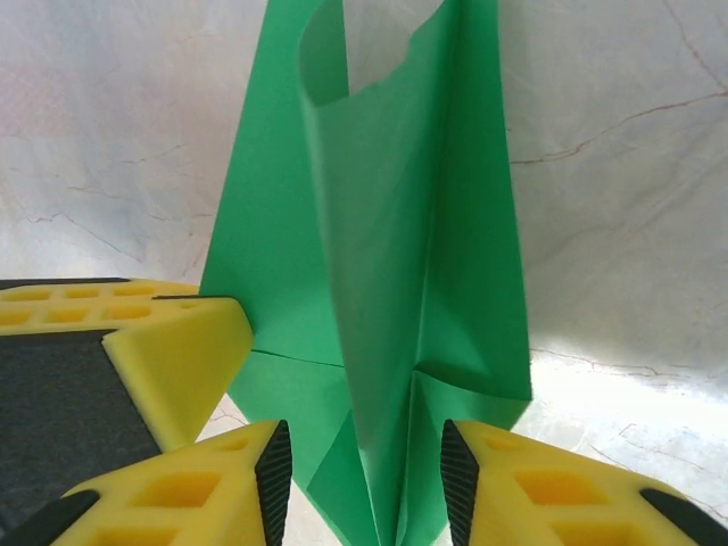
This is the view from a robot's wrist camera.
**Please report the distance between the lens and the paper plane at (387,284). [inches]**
I'd say 4.2 in.

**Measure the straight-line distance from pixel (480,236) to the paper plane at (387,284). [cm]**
About 2.6 cm apart.

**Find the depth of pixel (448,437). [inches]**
Roughly 3.5 in from the viewpoint.

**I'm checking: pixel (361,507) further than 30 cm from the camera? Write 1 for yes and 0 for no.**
0

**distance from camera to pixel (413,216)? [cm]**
About 10.7 cm from the camera.

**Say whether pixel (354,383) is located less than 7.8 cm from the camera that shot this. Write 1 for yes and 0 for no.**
0

